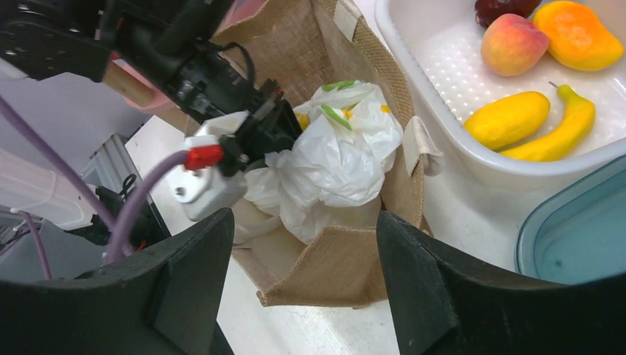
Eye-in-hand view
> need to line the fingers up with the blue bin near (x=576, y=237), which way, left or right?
right
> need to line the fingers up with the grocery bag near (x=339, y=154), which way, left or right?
right
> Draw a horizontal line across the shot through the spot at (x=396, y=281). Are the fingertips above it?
yes
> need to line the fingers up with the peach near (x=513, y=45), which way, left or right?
right
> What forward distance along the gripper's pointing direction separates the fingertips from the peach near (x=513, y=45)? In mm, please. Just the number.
321
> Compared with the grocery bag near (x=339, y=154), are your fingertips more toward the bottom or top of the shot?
bottom
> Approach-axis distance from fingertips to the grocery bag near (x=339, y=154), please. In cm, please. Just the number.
11.4
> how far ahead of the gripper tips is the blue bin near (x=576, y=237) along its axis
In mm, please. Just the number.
108
